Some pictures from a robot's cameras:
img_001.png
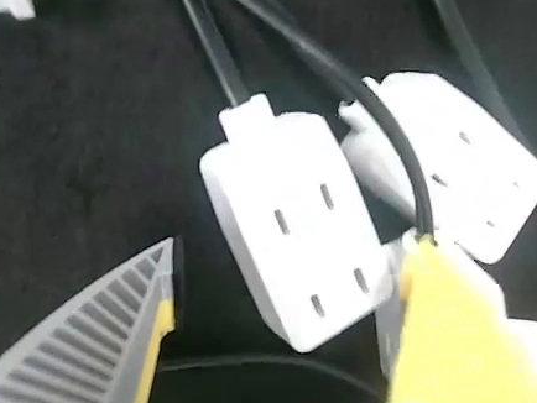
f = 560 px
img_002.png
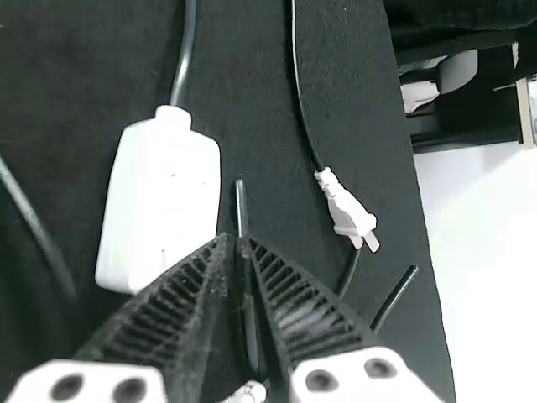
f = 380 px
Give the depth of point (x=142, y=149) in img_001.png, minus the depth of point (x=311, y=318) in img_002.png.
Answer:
34 millimeters
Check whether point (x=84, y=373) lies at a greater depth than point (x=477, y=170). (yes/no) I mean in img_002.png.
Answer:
no
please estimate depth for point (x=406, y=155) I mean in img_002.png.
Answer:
approximately 289 millimeters
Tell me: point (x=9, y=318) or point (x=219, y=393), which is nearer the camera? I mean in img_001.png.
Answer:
point (x=9, y=318)
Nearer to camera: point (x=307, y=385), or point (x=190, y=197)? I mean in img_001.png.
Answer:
point (x=190, y=197)
